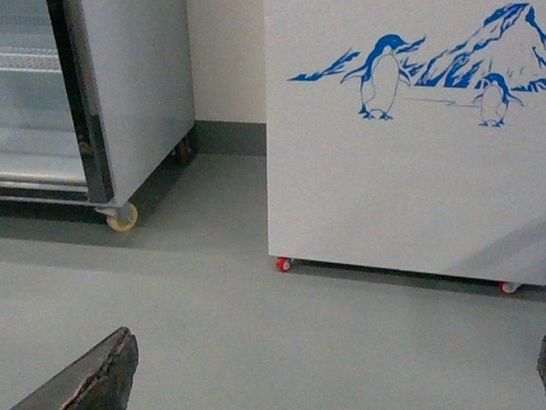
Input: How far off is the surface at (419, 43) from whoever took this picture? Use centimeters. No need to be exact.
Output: About 72 centimetres.
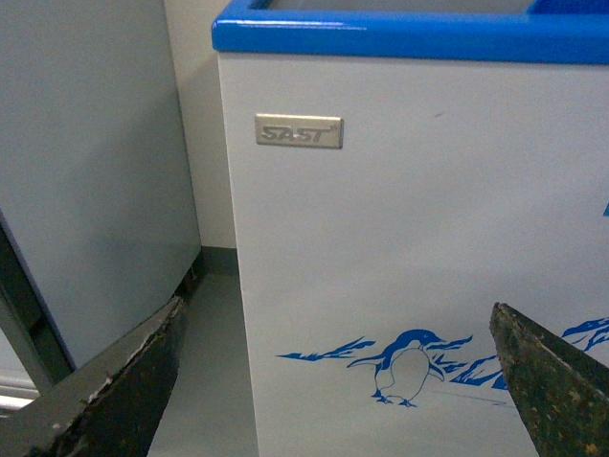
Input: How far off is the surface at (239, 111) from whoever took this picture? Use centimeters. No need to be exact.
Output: About 31 centimetres.
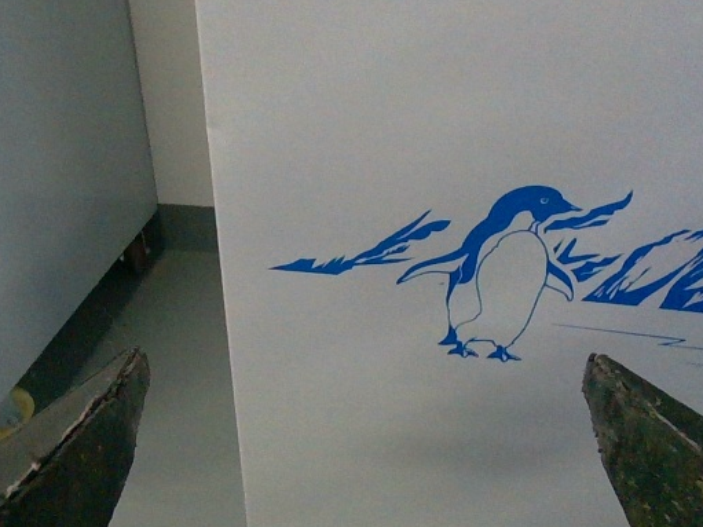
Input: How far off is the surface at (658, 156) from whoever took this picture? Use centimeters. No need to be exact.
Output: About 30 centimetres.
